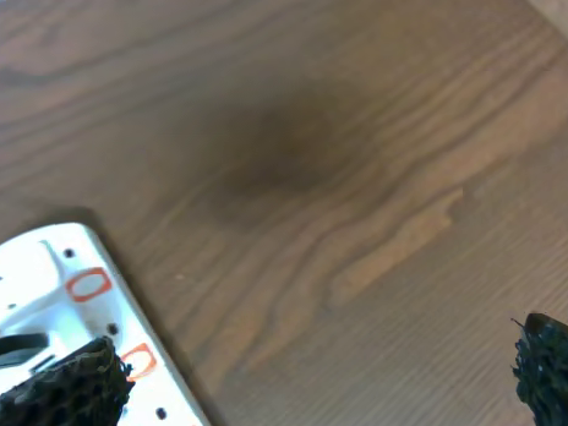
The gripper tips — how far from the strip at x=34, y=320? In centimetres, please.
19.6 cm
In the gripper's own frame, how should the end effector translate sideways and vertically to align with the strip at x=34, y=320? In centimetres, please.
15.1 cm left and 7.1 cm down
